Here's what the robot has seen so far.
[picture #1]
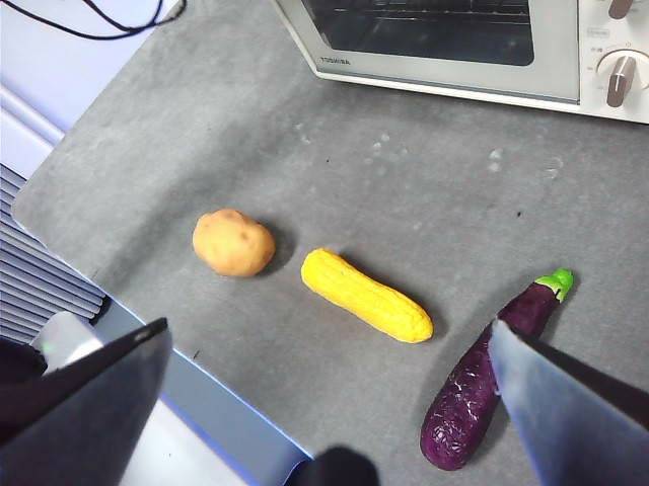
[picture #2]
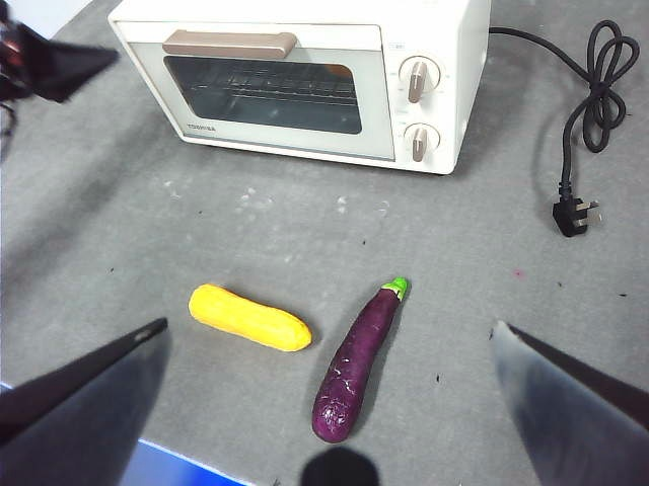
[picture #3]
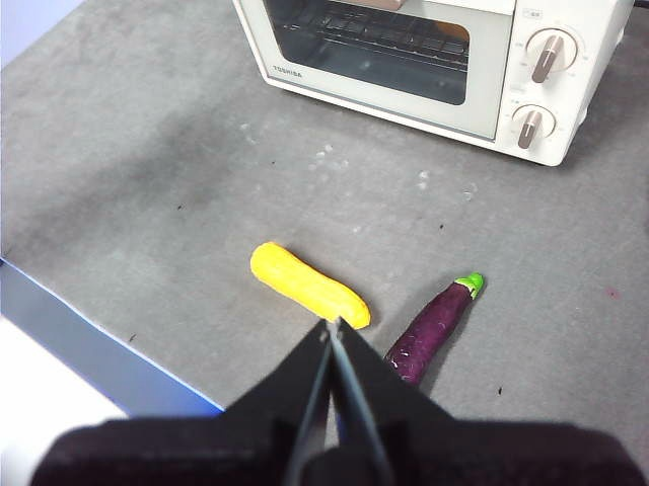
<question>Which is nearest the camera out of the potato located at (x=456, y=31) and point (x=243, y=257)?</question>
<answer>The potato located at (x=456, y=31).</answer>
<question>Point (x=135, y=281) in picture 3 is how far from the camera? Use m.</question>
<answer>0.488 m.</answer>
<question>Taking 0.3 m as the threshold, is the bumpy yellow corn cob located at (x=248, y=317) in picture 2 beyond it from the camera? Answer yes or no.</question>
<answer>Yes.</answer>
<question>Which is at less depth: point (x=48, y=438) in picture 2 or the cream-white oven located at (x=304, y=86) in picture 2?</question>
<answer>Point (x=48, y=438) in picture 2.</answer>
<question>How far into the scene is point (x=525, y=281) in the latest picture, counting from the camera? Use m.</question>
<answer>0.414 m.</answer>
